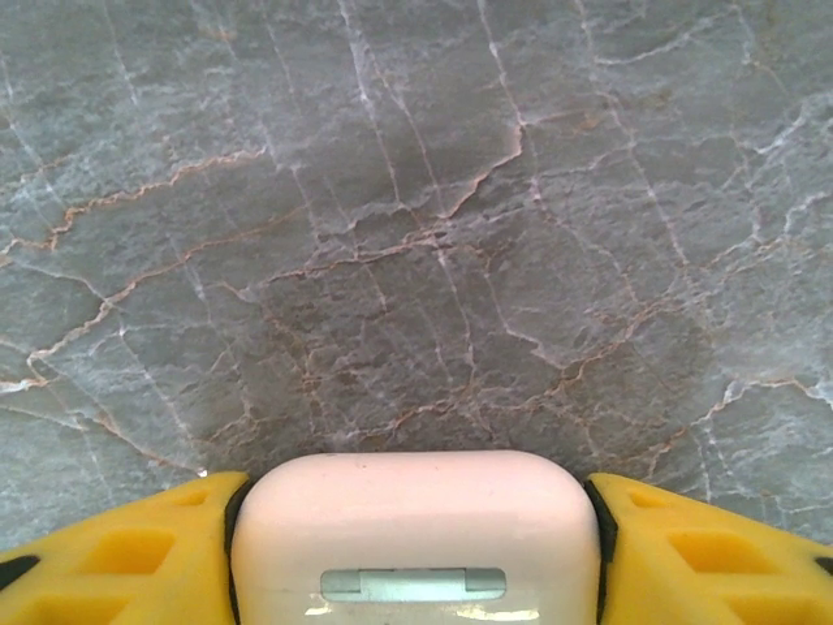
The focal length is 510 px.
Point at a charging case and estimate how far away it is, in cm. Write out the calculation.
Pixel: (456, 537)
Edges: (233, 538), (598, 538)
Size in the image = 598 - 233 = 365 px
Physical size ≈ 5.5 cm
Depth = focal length * physical size / size in the image = 510 * 5.5 / 365 = 7.7 cm
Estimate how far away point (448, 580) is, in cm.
7.4
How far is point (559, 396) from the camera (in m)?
0.091
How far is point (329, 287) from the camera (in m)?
0.088
